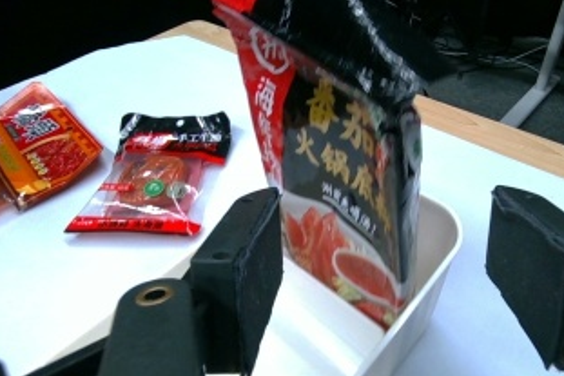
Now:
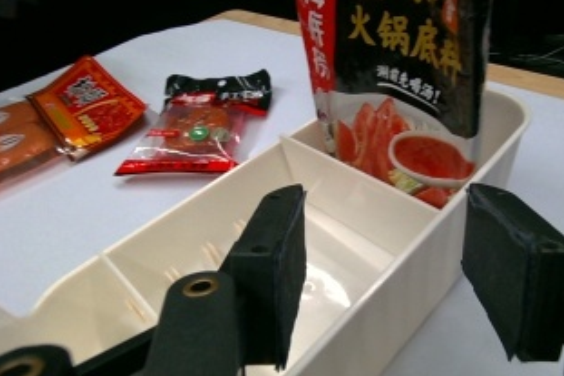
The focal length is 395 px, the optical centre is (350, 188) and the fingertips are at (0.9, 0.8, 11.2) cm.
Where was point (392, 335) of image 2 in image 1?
out of view
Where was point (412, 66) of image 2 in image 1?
[352, 195]
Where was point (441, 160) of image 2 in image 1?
[377, 283]
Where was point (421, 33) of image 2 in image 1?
[360, 173]
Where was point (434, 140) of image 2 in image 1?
[371, 265]
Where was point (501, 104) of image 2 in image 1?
[438, 213]
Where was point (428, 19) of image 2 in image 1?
[365, 165]
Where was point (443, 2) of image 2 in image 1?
[376, 162]
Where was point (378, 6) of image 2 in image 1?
[320, 136]
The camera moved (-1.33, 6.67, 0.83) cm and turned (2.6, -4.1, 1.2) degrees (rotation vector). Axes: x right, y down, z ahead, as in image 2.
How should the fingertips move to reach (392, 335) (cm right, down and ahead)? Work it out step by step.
Same point in image 1: out of view, so can't triangulate
Depth ≈ 16.8 cm
Right of the camera = (x − centre x) × depth ÷ focal length = (392 − 350) × 16.8 ÷ 395 = 1.8 cm
Down from the camera = (y − centre y) × depth ÷ focal length = (335 − 188) × 16.8 ÷ 395 = 6.3 cm
Offset = (right, down, depth) − fingertips = (1.8, 6.3, 16.8) − (0.9, 0.8, 11.2) = (0.9, 5.5, 5.6) cm
Between the fingers? no
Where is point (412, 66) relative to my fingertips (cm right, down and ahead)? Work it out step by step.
Same point in image 1: (352, 195)
Lens distortion: small
Without the rotation = (352, 195) rotated by (-2.6, 4.1, -1.2) degrees = (381, 213)
Disparity in y = 213 − 66 = 147 px
Pixels from centre = 213 − 188 = 25 px
Depth = (focal length × move down − pixels from centre × move ahead) ÷ disparity = (395 × 6.67 − 25 × 0.83) ÷ 147 = (2634.65 − 20.75) ÷ 147 = 2613.9 ÷ 147 = 17.8 cm
Right of the camera = (x − centre x) × depth ÷ focal length = (412 − 350) × 17.8 ÷ 395 = 2.8 cm
Down from the camera = (y − centre y) × depth ÷ focal length = (66 − 188) × 17.8 ÷ 395 = -5.5 cm
Offset = (right, down, depth) − fingertips = (2.8, -5.5, 17.8) − (0.9, 0.8, 11.2) = (1.9, -6.3, 6.6) cm
Between the fingers? no
